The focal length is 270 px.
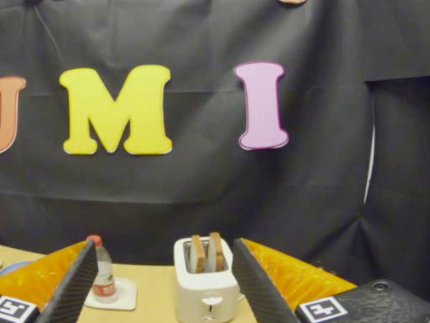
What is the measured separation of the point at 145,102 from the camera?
31.54 inches

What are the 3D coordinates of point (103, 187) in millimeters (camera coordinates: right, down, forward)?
(-343, 103, 808)

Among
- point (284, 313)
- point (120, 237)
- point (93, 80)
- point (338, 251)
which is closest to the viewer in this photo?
point (284, 313)

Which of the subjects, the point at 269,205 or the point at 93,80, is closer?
the point at 93,80

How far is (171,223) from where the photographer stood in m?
0.859

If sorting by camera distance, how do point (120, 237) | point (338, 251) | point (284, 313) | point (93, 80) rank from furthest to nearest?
point (338, 251), point (120, 237), point (93, 80), point (284, 313)

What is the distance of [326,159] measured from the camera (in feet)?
2.896

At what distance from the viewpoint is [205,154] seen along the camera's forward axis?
0.844m

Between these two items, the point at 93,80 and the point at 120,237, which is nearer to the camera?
the point at 93,80

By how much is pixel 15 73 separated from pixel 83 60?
262 millimetres

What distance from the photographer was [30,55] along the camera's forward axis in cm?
70.7

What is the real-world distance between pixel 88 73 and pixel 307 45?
74.4 cm

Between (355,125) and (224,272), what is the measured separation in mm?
703

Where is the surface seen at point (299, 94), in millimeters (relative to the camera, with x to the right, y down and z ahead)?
(285, -243, 854)

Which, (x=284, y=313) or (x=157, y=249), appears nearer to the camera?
(x=284, y=313)

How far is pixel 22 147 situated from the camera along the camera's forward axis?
73.9cm

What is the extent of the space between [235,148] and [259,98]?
196 millimetres

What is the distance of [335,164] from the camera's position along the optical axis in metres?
0.883

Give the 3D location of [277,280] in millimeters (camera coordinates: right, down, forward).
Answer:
(30, 61, 109)

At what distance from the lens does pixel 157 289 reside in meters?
0.642

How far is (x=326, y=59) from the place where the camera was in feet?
2.778

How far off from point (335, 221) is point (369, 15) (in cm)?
87.6

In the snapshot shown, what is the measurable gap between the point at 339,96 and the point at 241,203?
0.526 metres
